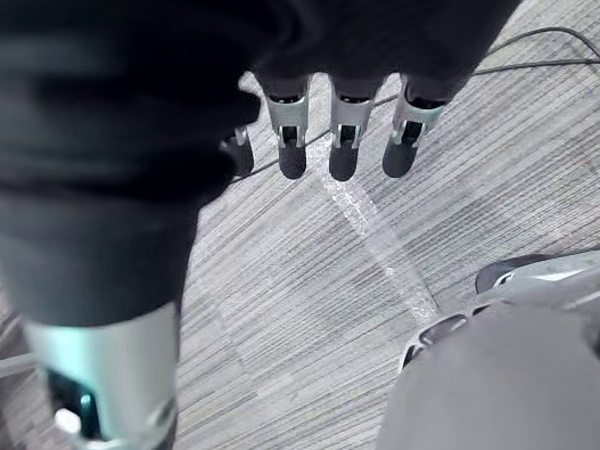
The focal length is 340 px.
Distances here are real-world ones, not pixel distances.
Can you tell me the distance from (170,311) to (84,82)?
0.04 m

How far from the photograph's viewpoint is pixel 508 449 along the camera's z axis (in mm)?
112

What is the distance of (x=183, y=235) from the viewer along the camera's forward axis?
0.205 ft

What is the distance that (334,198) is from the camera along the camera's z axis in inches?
25.31

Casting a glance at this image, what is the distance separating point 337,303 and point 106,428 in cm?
59.1

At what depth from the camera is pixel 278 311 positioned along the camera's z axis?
0.69m

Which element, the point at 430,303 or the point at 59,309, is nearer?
the point at 59,309

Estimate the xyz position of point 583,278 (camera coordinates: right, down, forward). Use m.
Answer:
(0.153, 0.029, 0.190)

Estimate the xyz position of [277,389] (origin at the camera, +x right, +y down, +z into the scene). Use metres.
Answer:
(-0.046, 0.333, 0.684)

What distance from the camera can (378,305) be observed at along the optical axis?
0.60m

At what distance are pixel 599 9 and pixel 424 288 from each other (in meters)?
0.45

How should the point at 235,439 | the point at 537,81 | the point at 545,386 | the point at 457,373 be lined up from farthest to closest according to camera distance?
the point at 235,439 → the point at 537,81 → the point at 457,373 → the point at 545,386

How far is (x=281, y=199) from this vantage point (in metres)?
0.69

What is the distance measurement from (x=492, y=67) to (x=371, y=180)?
0.782 ft

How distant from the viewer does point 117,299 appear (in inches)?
2.30

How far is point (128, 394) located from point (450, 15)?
0.10m

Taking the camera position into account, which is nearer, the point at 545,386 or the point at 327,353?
the point at 545,386

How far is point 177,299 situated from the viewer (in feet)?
0.23

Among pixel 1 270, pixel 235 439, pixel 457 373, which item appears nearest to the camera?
pixel 1 270

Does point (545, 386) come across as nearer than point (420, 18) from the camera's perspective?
No

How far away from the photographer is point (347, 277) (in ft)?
2.06

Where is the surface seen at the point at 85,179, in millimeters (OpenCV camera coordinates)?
(-31, -7, 49)

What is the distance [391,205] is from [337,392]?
356 millimetres
